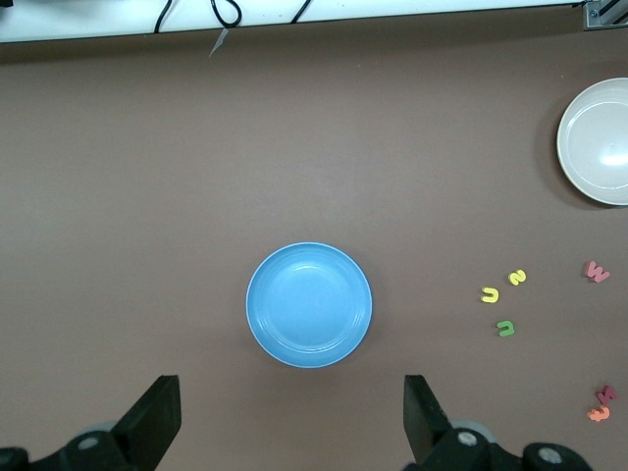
How far is the blue plate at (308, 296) from where the fingertips are?
A) 25.7 centimetres
B) 44.8 centimetres
-> B
